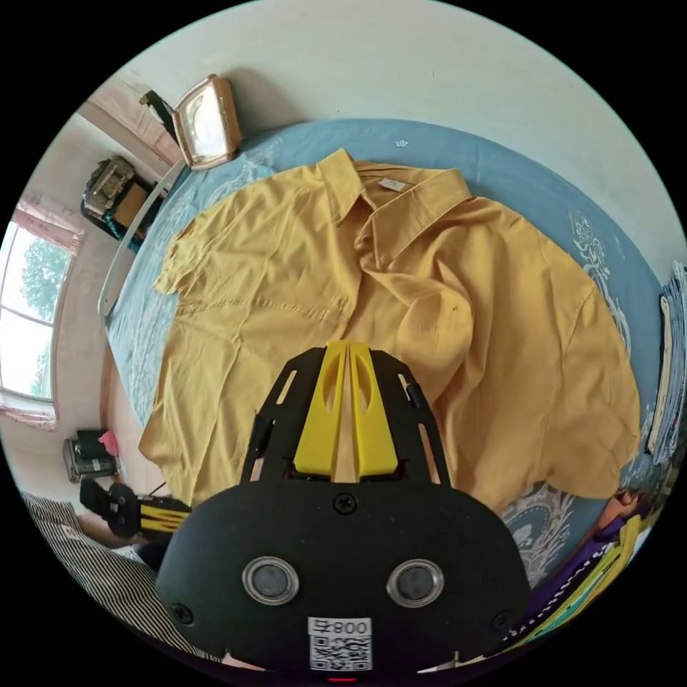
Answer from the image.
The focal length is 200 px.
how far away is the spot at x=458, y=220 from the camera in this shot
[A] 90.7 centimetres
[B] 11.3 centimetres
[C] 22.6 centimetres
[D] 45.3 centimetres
C
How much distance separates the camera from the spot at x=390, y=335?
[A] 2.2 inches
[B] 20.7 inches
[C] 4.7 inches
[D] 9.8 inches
D
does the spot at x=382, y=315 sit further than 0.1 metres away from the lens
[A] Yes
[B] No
A
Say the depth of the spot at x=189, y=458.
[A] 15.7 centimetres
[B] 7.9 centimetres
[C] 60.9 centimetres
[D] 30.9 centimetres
D
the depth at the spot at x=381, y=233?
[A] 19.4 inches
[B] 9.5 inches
B
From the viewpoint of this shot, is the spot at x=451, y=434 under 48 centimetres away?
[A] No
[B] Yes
B
